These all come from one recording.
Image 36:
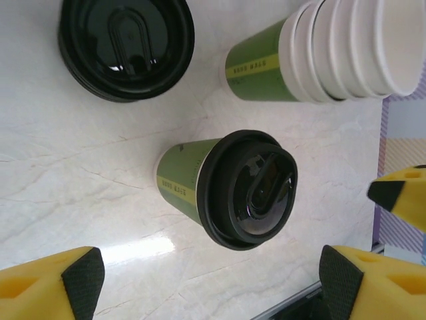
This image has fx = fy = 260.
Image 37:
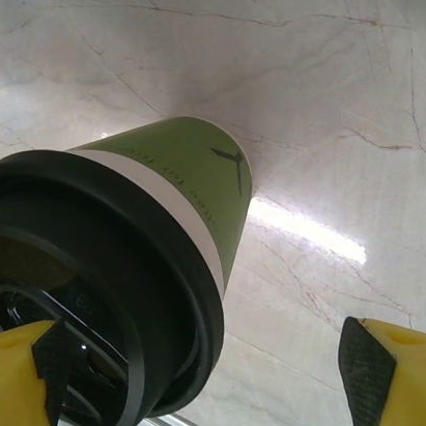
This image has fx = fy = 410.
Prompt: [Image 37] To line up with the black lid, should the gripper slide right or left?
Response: left

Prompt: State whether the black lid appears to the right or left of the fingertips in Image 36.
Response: left

